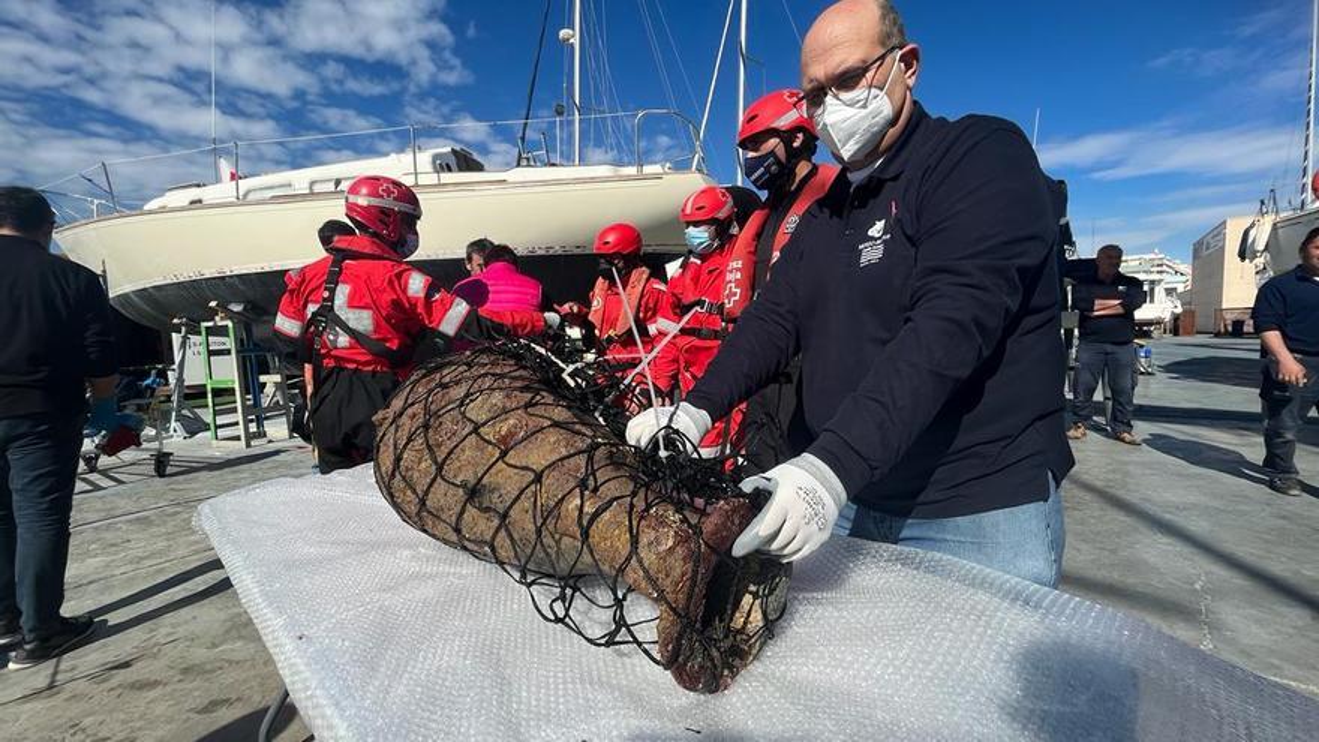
<question>camera distance: the black harness at (342, 324) less than the white protective glove at (793, 510)?</question>
<answer>No.</answer>
<question>Tell me the distance from the viewpoint to the black trousers at (346, 415). Measure in feet. Just the number.</question>
<answer>9.1</answer>
<question>Please estimate how far the black harness at (342, 324) lies from the black trousers at (346, 415). Measure in feet. Just the number.</question>
<answer>1.1</answer>
<question>Quick one: the spot at pixel (66, 348) or the spot at pixel (450, 532), which is farther out from the camera?</question>
<answer>spot at pixel (66, 348)</answer>
<question>Determine the distance from the white protective glove at (793, 510) to the spot at pixel (864, 303). Measure in feet. Just the number.</question>
<answer>1.7</answer>
<question>What is the depth value of the spot at pixel (891, 74)? Measure in feet. Just the number.</question>
<answer>5.0</answer>
<question>I want to know how far the spot at pixel (450, 532) is from the spot at pixel (891, 74). Measure in feet. Just the number.</question>
<answer>4.4</answer>
<question>i need the depth for the spot at pixel (864, 303)
Measure in feet. Just the number.</question>
<answer>4.9</answer>
